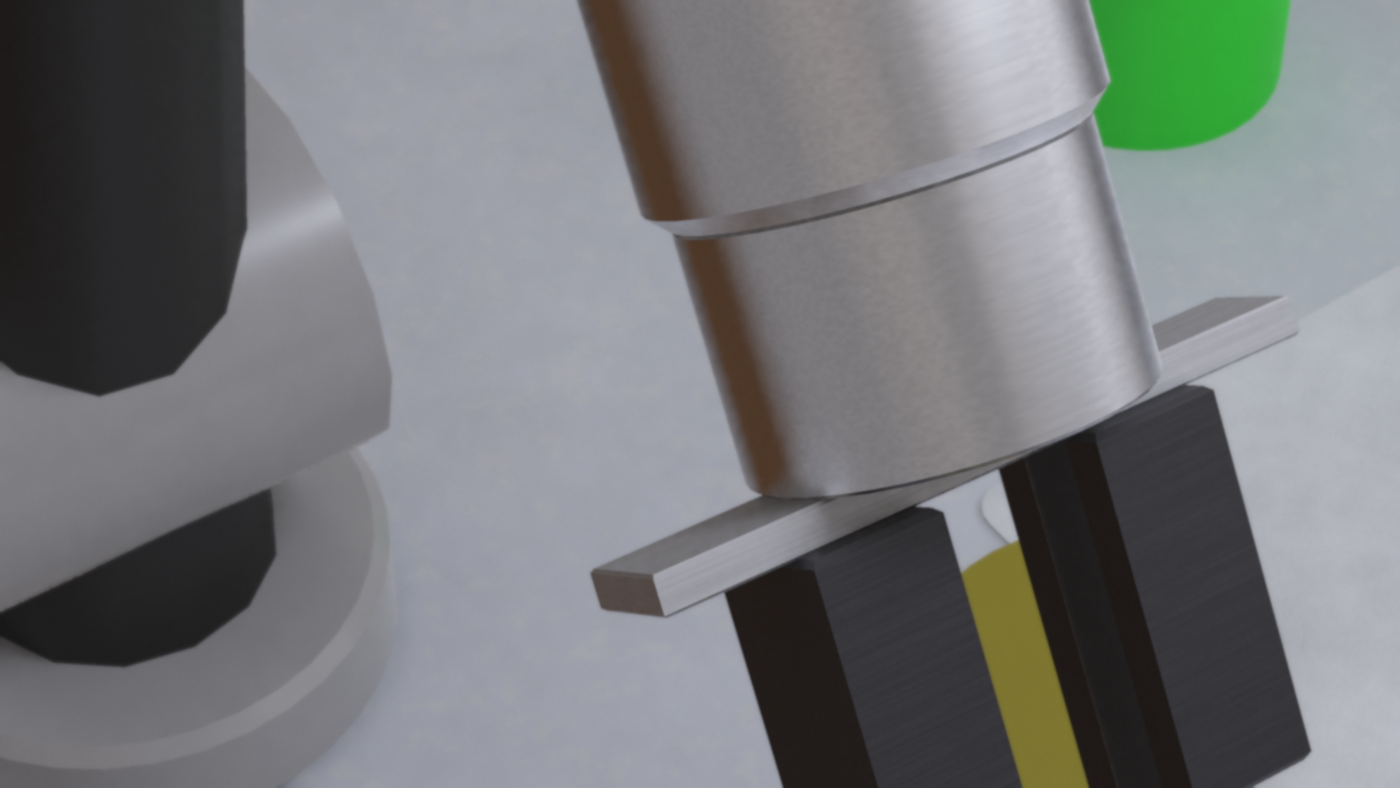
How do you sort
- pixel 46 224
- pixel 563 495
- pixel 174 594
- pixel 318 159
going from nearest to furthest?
pixel 46 224
pixel 174 594
pixel 563 495
pixel 318 159

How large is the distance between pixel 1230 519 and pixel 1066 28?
0.261 feet

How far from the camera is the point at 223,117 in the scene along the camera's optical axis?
0.786 metres

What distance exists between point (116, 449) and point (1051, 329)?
418 mm

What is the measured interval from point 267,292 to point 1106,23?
0.317 m

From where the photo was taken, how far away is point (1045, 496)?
50.3 cm

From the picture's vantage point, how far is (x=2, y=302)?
803 mm

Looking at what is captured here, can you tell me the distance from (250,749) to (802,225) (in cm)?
47.9

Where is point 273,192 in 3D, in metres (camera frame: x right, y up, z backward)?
(-0.101, 0.048, -0.853)

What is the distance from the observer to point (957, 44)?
17.84 inches

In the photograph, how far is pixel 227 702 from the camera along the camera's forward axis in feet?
2.970

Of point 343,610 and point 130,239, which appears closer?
point 130,239

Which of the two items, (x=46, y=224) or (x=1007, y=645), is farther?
(x=1007, y=645)

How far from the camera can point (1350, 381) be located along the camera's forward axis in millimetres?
1023

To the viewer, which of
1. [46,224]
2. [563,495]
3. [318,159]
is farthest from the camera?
[318,159]

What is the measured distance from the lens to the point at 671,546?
47.2cm

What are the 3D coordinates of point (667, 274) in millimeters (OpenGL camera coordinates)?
(-10, 35, -1058)

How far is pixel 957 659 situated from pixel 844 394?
0.041 meters

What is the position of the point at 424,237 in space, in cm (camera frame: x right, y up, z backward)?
(-8.2, 4.7, -107.0)

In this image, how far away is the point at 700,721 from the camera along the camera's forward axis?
3.096 ft

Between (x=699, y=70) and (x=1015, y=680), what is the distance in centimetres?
50.8

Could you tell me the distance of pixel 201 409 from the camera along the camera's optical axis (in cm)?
84.8
